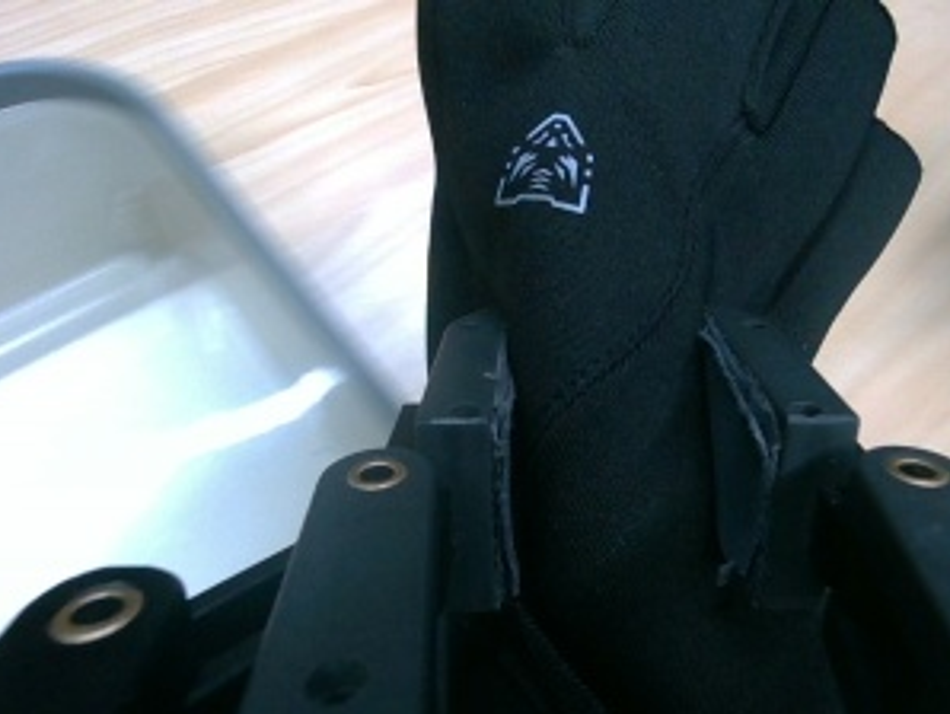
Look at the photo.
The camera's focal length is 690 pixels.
How much distance separates the camera from the small white triangular emblem at (549, 164)? I need it in mm. Just the number.
Answer: 92
How wide is the small white triangular emblem at (549, 164) from the gripper's point of view? I need it in mm. Just the number.
Answer: 12
What is the depth value of the black glove at (648, 240)? I need it in mm. Just the number.
Answer: 92
Give the 3D distance separating the small white triangular emblem at (549, 164) and the black glove at (648, 240). I need it in mm. Just the number.
Answer: 17
